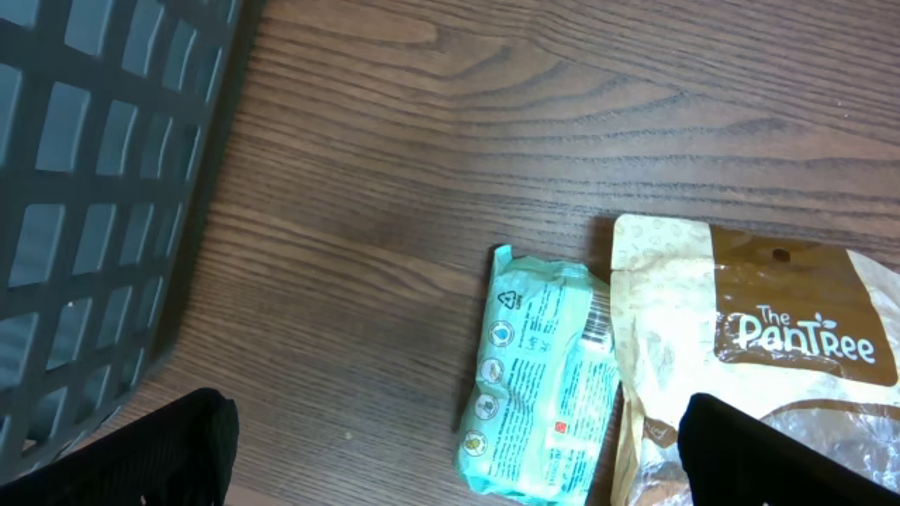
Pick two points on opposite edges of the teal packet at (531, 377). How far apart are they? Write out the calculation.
True span ≈ 6.9 cm
Edge pixels: (479, 367), (614, 394)
Span in the image = √((614 − 479)² + (394 − 367)²) = 138 px
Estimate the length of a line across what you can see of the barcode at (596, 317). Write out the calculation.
True span ≈ 2.6 cm
Edge pixels: (596, 290), (596, 342)
Span in the image = 342 − 290 = 52 px
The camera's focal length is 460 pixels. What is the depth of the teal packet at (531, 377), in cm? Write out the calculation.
Depth = focal length × true span / span in the image = 460 × 6.9 / 138 = 23.0 cm
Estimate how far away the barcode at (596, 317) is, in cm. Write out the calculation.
Depth = focal length × true span / span in the image = 460 × 2.6 / 52 = 23.0 cm
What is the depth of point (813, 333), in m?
0.189
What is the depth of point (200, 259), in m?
0.260
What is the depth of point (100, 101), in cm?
14.3
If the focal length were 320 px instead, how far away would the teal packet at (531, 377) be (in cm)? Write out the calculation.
Depth = focal length × true span / span in the image = 320 × 6.9 / 138 = 16.0 cm
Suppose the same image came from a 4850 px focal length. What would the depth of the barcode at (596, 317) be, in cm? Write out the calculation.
Depth = focal length × true span / span in the image = 4850 × 2.6 / 52 = 242.5 cm
